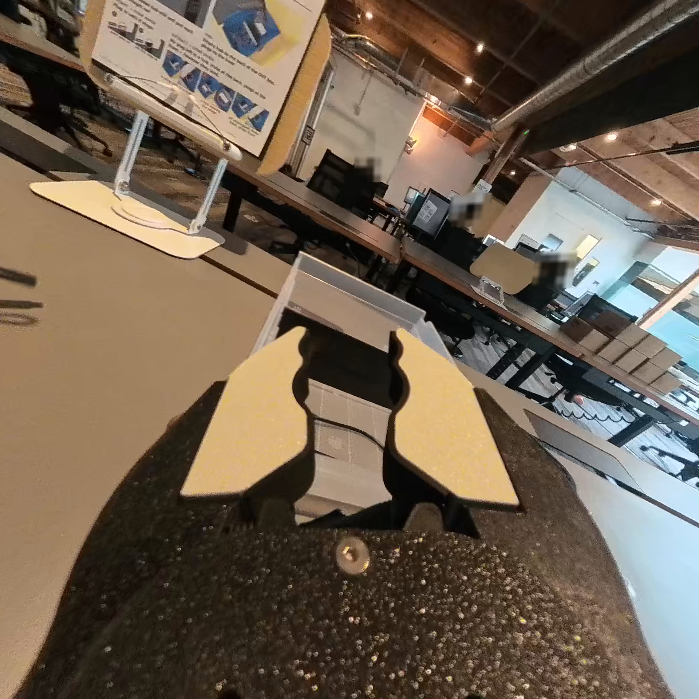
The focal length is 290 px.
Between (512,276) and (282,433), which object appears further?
(512,276)

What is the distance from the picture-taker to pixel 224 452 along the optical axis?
71 mm

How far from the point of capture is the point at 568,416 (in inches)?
119.93

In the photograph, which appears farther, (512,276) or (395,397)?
(512,276)

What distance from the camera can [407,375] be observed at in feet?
0.324

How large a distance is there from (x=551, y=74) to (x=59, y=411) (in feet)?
20.048

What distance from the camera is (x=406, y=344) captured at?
11.6cm

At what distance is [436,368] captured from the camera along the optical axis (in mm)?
102

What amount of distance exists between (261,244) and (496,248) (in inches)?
84.88

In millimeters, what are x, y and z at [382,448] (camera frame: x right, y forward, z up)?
(37, 326, -110)

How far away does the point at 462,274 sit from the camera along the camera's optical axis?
195.8 centimetres

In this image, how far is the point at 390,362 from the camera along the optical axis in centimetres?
12.1

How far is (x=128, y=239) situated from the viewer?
1.383 feet

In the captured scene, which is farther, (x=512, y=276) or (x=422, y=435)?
(x=512, y=276)

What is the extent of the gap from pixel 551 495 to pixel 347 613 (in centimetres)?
5.0

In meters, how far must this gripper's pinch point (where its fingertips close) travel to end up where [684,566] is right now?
0.673

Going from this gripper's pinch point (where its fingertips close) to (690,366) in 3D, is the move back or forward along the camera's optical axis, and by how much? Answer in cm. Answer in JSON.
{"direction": "forward", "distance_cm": 449.9}

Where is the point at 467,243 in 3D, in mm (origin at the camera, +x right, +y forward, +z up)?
(921, 2286, 824)

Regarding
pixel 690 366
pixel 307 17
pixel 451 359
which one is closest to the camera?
pixel 451 359

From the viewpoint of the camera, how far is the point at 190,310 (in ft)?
1.191

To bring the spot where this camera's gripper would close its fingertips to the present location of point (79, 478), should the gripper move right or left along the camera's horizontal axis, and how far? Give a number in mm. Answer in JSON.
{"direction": "left", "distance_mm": 170}

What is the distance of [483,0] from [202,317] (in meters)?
5.991

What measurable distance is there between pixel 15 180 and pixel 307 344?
57.7 centimetres

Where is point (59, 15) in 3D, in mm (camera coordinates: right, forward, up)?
(-2629, 2662, 3035)

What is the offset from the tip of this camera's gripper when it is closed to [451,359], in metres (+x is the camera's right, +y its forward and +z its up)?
(0.124, 0.215, -0.020)

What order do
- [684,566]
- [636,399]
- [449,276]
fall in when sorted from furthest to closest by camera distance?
[636,399]
[449,276]
[684,566]

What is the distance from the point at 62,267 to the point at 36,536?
0.288 m
